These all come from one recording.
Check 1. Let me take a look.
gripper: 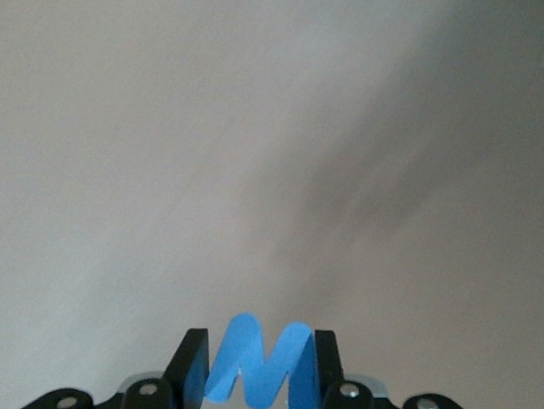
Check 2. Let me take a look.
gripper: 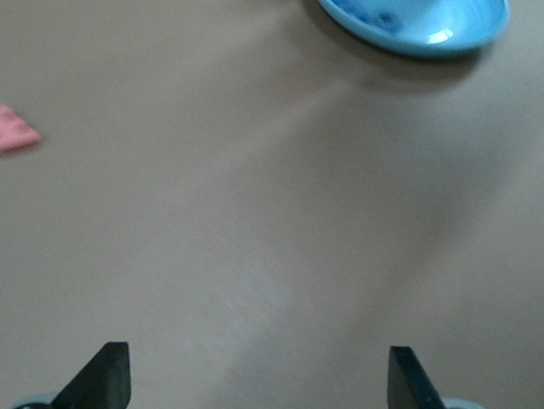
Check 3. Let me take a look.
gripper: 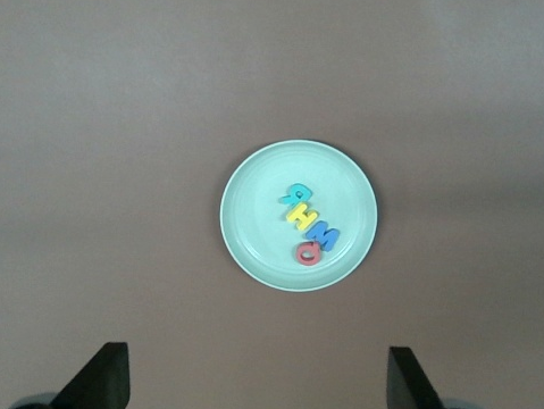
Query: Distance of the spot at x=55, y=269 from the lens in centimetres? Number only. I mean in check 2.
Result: 24.0
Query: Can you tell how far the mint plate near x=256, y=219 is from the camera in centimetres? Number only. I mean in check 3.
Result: 58.7
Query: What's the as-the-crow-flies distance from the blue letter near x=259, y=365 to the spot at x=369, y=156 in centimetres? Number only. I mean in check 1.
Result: 12.0
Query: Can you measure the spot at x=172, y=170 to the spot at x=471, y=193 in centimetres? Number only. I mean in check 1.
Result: 15.5
